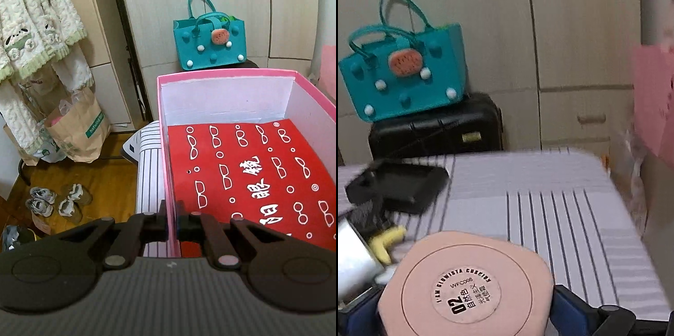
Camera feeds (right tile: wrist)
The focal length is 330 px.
Question: Which has the larger distance to the camera, the spot at pixel 414,290 or the spot at pixel 378,85?
Options: the spot at pixel 378,85 | the spot at pixel 414,290
Answer: the spot at pixel 378,85

Question: I'd like the distance from the camera to the bed at pixel 561,202.
Options: 0.131 m | 0.197 m | 0.087 m | 0.295 m
Answer: 0.295 m

Question: Hey, which is nearer the camera, the pink compact at pixel 466,305 or the black tray at pixel 400,185?
Options: the black tray | the pink compact
Answer: the pink compact

Question: When you look at this photo, can you tell me which of the two, the spot at pixel 364,223 or the spot at pixel 420,75, is positioned farther away from the camera that took it?
Options: the spot at pixel 364,223 | the spot at pixel 420,75
Answer: the spot at pixel 420,75

